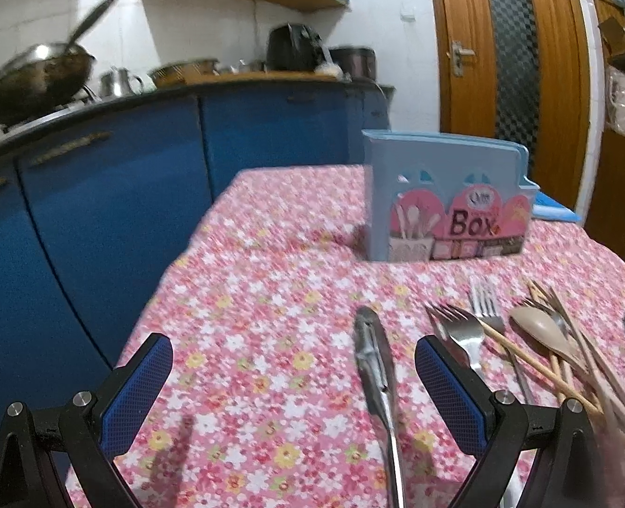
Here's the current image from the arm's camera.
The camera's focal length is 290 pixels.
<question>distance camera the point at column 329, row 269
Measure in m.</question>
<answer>0.251 metres.</answer>
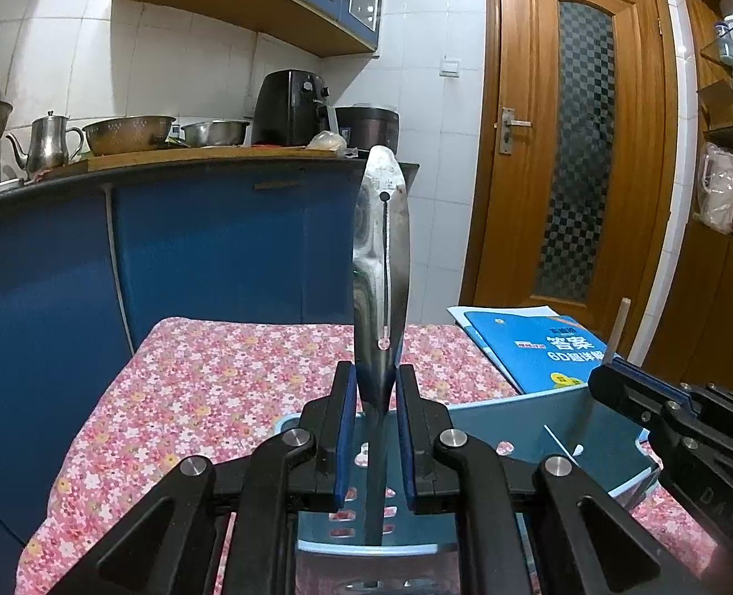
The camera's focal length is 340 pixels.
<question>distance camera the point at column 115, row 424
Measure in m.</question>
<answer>0.212 metres.</answer>
